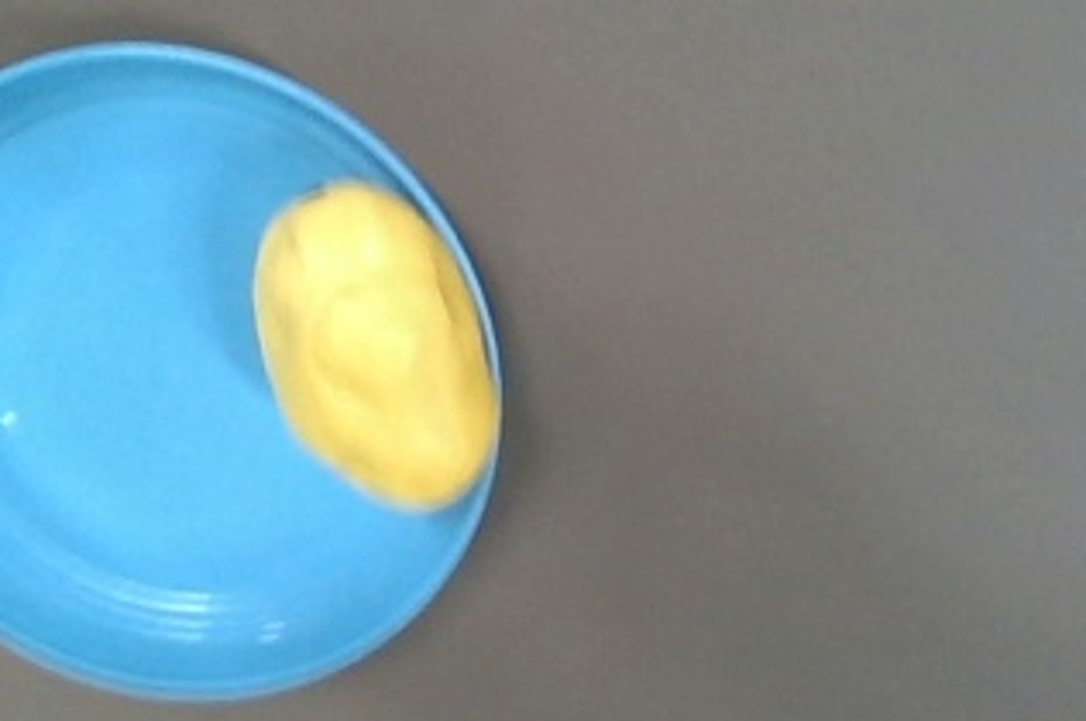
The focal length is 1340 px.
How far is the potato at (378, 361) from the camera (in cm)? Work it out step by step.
Real size ≈ 8.6 cm
Edge pixels: (327, 189), (422, 508)
Size in pixels = √((422 - 327)² + (508 - 189)²) = 333 px
Distance = focal length × real size / size in pixels = 1340 × 8.6 / 333 = 34.6 cm
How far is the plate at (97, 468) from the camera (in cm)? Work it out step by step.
Real size ≈ 19.5 cm
Edge pixels: (164, 46), (164, 698)
Size in pixels = 698 - 46 = 652 px
Distance = focal length × real size / size in pixels = 1340 × 19.5 / 652 = 40.1 cm
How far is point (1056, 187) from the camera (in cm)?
35.4
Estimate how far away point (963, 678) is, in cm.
40.4
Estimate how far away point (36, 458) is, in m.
0.40
